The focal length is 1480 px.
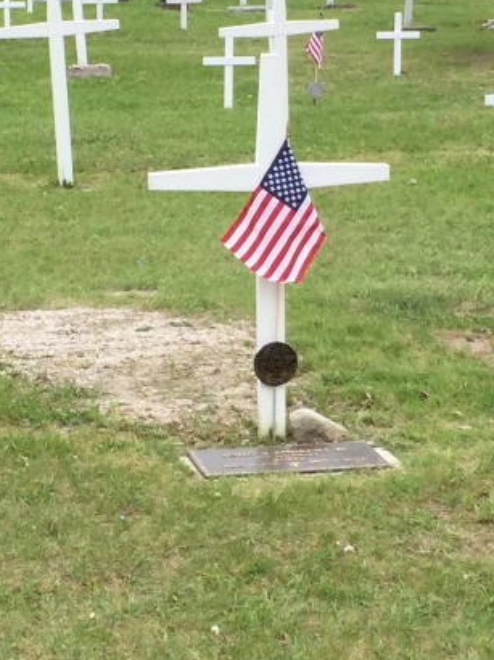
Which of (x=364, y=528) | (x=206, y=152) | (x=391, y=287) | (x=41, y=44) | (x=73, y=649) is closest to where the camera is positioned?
(x=73, y=649)

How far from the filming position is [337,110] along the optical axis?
55.0 ft

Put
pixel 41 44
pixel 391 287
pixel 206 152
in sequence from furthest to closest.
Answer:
pixel 41 44, pixel 206 152, pixel 391 287

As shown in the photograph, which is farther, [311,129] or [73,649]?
[311,129]

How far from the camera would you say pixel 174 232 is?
10776 millimetres

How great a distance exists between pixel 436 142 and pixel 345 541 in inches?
405

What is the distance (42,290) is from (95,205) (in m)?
3.18

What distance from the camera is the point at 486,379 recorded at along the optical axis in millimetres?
6901

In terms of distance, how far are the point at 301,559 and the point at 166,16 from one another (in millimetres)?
22211

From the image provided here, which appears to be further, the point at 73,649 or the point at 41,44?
the point at 41,44

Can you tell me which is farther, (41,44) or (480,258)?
(41,44)

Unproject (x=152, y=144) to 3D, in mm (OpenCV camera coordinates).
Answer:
(-958, -1876, 14849)

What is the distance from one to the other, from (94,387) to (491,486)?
2.07 metres

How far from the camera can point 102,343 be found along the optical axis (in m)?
7.59

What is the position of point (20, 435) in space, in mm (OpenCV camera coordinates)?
(-915, 425, 5957)

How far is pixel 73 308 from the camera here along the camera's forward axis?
8.44 meters

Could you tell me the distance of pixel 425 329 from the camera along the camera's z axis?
785cm

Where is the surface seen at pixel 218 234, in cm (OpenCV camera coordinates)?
(-21, -69, 1066)

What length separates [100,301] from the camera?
28.2 ft

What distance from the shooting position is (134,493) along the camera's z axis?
5.38 metres

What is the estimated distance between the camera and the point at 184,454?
5.89 m

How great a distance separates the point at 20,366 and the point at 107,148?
7907 millimetres

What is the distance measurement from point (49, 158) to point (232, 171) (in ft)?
27.7
